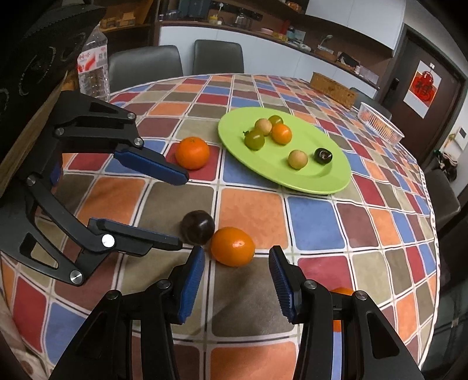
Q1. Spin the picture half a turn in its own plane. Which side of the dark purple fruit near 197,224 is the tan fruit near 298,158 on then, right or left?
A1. left

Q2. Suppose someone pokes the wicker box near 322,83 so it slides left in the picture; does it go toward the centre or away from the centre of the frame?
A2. toward the centre

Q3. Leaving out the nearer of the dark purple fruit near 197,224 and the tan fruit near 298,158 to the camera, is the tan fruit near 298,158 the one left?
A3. yes

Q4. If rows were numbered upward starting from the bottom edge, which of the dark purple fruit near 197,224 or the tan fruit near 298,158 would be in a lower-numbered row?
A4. the dark purple fruit

